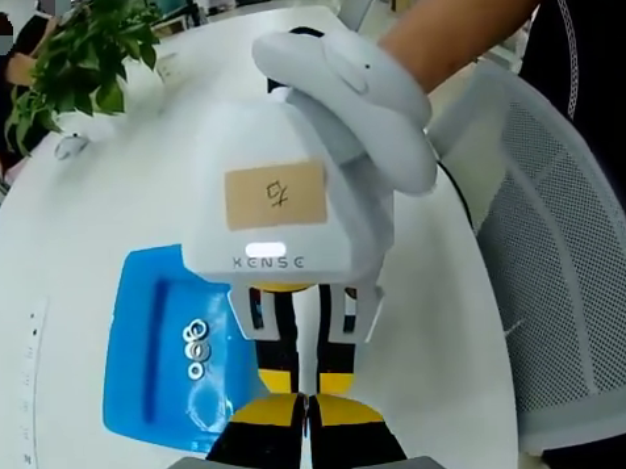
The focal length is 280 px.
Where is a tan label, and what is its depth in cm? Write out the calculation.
Location: (279, 195)
Edges: (273, 166), (278, 225)
Size in pixels = sqrt((278 - 273)^2 + (225 - 166)^2) = 59 px
True size: about 1.5 cm
Depth = focal length * true size / size in pixels = 280 * 1.5 / 59 = 7.1 cm
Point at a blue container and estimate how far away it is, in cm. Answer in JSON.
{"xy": [154, 405], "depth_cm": 21.0}
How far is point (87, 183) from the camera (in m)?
0.388
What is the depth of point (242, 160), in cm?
6.6
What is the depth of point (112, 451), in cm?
18.7
